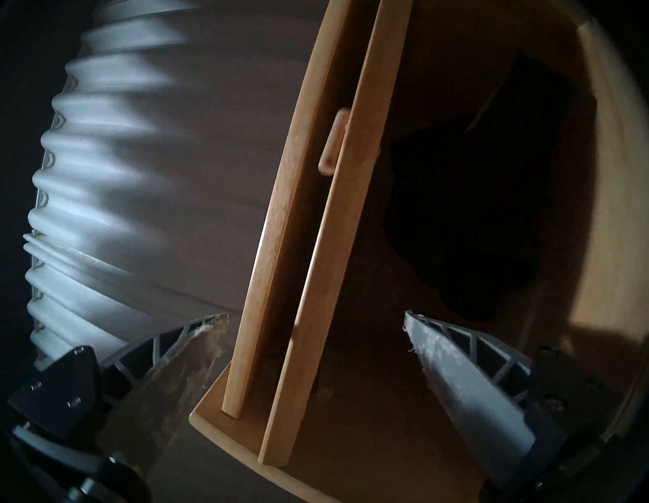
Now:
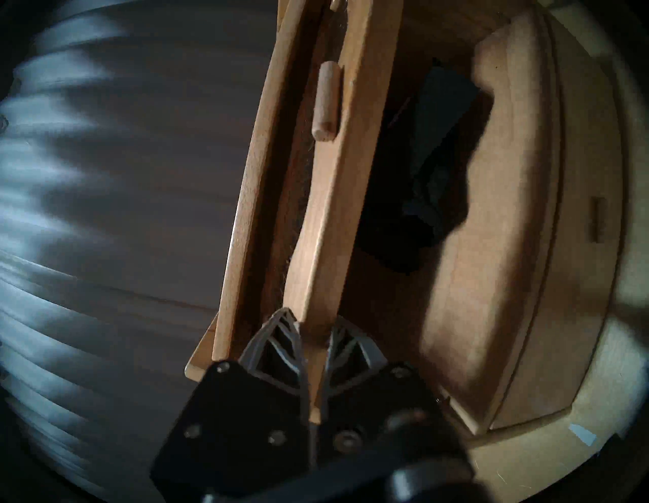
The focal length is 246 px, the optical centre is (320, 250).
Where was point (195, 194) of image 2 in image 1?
[248, 201]
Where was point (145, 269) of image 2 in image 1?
[196, 271]
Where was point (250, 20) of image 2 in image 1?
[308, 26]
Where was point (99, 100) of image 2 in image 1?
[159, 104]
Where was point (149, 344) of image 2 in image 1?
hidden
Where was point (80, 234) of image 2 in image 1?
[137, 232]
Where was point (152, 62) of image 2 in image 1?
[211, 69]
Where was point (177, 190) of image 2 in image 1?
[232, 196]
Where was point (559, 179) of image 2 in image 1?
out of view
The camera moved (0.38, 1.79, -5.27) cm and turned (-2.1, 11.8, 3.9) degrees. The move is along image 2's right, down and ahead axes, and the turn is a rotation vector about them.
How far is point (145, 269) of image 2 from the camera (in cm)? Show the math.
Match in image 1: (196, 271)
Lens distortion: too large to triangulate
Depth by eye: about 92.3 cm
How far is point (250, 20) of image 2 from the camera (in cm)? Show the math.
Match in image 1: (308, 26)
Lens distortion: too large to triangulate
Depth by eye: about 85.0 cm
